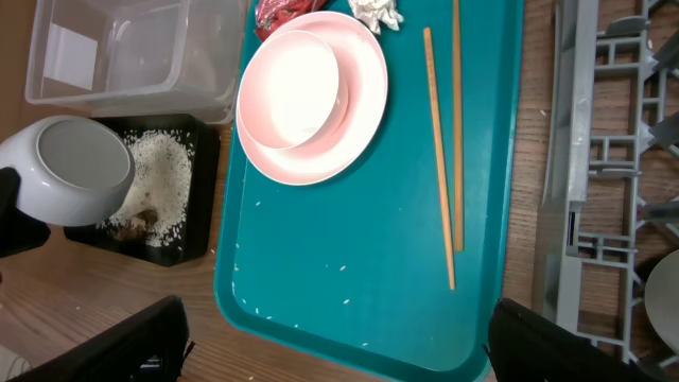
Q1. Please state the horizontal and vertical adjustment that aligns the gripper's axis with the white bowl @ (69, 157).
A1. Left 26 centimetres; down 4 centimetres.

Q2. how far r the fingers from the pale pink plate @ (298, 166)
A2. 28 centimetres.

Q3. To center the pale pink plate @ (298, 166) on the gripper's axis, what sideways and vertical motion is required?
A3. Left 4 centimetres; down 6 centimetres.

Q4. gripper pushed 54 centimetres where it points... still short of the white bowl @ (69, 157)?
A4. No.

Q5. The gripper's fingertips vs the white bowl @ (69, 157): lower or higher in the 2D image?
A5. Lower.

